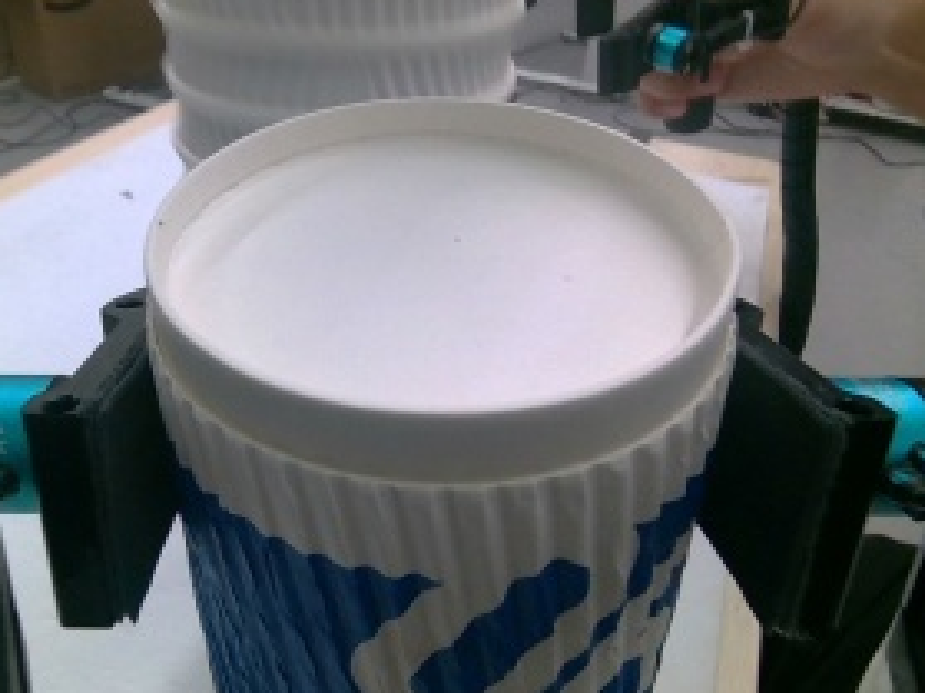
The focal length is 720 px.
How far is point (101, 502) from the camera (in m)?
0.08
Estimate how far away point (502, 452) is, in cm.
6.4
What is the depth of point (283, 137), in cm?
10.2
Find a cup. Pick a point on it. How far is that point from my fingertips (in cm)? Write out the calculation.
Where the fingertips would meet: at (419, 369), depth ≈ 11.4 cm
Cup: at (442, 266), depth ≈ 8.2 cm
Ahead = object depth - fingertip depth = 8.2 - 11.4 = -3.2 cm
Right of the fingertips ≈ 0.0 cm
Down from the fingertips ≈ -1.4 cm
Total distance = √(ahead² + right² + down²) = √((-3.2)² + 0.0² + (-1.4)²) = 3.5 cm
